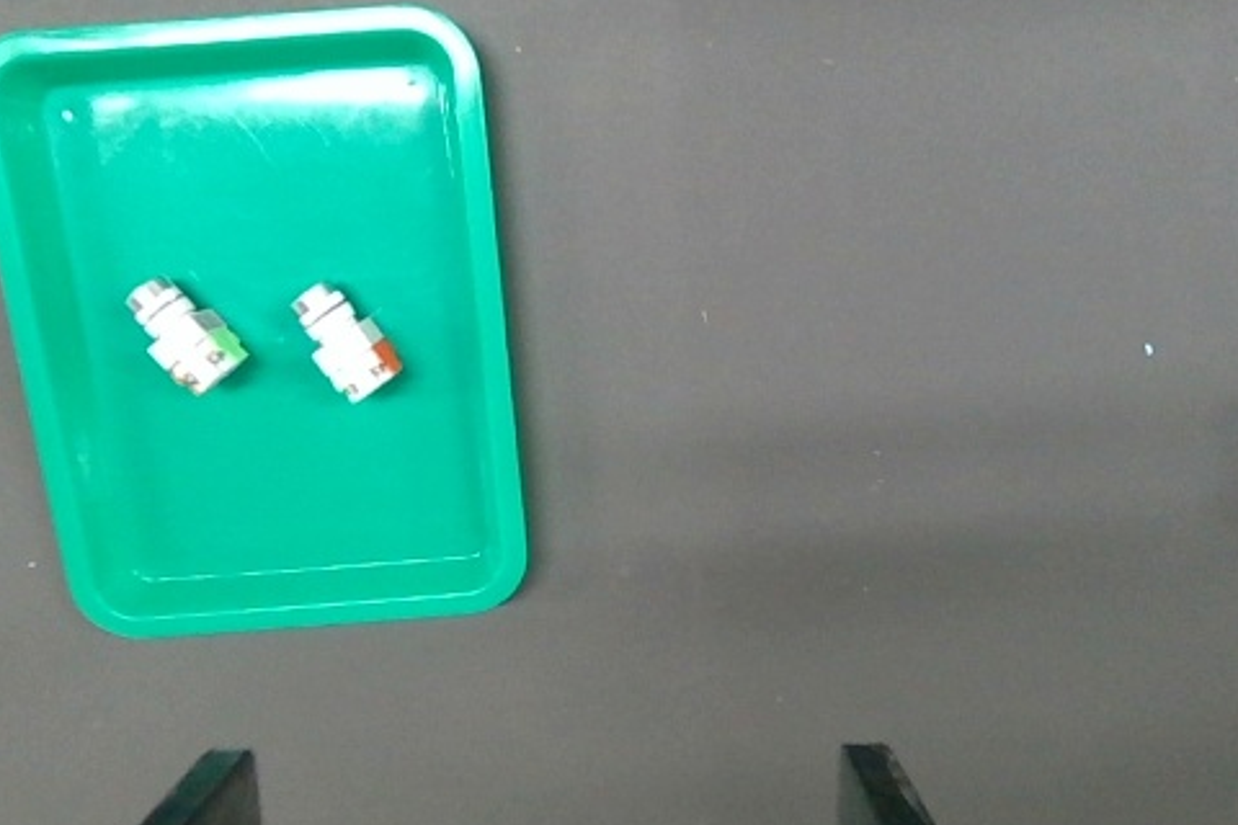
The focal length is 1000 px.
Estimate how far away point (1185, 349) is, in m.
0.583
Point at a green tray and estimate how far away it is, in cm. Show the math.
Location: (243, 161)
Endpoints: (216, 21), (276, 624)
Size in the image = sqrt((276 - 216)^2 + (624 - 21)^2) = 606 px
Physical size ≈ 33.1 cm
Depth = focal length * physical size / size in the image = 1000 * 33.1 / 606 = 54.6 cm
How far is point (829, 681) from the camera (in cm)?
63.0
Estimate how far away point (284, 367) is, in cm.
57.0
